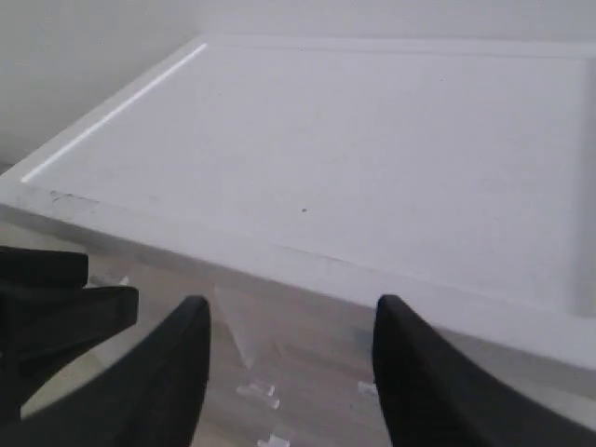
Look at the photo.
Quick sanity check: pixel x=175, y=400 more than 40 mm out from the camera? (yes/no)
Yes.

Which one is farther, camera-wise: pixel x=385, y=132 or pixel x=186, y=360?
Pixel x=385, y=132.

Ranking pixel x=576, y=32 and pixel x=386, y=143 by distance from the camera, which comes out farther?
Pixel x=576, y=32.

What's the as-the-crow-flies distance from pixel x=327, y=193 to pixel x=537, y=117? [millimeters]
126 mm.

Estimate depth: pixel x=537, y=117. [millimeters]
255 mm.

